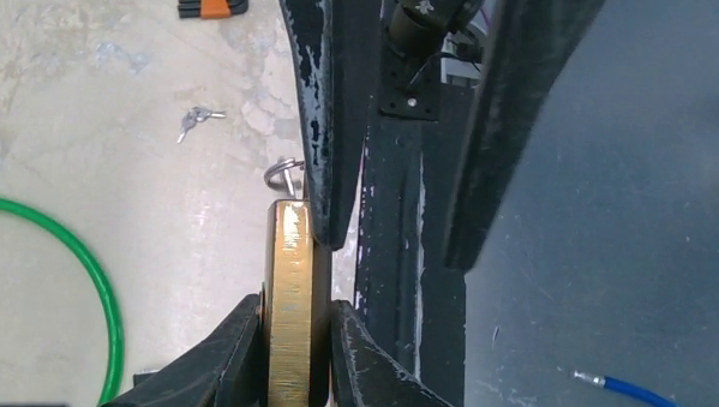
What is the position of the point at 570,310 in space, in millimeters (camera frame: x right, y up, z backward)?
(218, -111, -543)

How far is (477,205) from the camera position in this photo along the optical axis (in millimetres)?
92

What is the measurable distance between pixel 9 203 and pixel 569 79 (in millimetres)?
624

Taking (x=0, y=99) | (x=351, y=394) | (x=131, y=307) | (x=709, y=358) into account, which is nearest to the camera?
(x=351, y=394)

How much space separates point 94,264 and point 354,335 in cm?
41.7

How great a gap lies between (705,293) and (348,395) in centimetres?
64.2

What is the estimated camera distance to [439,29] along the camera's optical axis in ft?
1.692

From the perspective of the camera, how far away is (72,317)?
436 millimetres

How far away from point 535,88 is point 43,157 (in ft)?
1.691

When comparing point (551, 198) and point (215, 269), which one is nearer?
point (215, 269)

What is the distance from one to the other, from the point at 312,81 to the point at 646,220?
61.5cm

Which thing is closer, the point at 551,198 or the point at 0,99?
the point at 0,99

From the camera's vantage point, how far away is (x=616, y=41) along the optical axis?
2.249ft

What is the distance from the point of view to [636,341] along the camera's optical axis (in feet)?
1.801

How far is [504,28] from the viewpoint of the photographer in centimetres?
7.8

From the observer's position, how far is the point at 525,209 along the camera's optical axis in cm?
57.0

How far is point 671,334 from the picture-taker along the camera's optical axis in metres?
0.562

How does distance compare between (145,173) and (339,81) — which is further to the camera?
(145,173)

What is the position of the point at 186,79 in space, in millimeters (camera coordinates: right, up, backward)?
(-183, 130, -538)

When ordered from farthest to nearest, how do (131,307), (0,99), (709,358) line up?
(709,358)
(0,99)
(131,307)

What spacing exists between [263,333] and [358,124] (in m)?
0.049

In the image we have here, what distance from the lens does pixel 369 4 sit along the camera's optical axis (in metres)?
0.089

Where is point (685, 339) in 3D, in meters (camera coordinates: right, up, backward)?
(0.347, -0.145, -0.564)
